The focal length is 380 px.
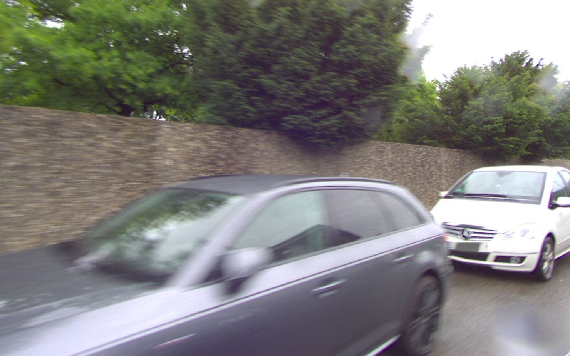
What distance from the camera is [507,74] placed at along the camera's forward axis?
1515cm

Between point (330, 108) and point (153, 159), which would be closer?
point (153, 159)

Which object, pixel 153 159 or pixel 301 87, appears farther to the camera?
pixel 301 87

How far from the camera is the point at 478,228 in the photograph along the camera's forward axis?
567 centimetres

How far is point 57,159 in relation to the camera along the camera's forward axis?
5008 mm

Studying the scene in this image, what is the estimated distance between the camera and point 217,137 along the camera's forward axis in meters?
6.84

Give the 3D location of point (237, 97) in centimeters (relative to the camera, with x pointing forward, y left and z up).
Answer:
(745, 94, 152)

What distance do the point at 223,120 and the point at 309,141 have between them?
1847mm

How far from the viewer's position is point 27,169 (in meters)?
4.76

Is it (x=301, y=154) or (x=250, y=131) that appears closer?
(x=250, y=131)

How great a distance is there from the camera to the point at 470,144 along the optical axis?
14563mm

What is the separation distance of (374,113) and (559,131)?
13653 mm

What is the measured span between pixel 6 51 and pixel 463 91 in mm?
14116

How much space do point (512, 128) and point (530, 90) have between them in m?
1.57

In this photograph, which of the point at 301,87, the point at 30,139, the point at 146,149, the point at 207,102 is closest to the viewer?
the point at 30,139

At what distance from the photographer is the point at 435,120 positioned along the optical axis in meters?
14.5

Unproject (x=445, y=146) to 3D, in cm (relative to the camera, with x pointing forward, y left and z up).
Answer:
(1494, -614, 115)

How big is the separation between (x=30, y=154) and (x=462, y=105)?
45.2ft

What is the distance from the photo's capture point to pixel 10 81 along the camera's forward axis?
10.6 meters

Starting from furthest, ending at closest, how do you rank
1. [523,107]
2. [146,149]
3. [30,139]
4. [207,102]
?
[523,107]
[207,102]
[146,149]
[30,139]

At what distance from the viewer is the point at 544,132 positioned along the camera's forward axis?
57.2 feet

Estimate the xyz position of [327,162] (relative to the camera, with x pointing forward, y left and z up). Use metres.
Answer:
(8.87, -0.97, 0.34)

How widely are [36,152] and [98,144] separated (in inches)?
31.2
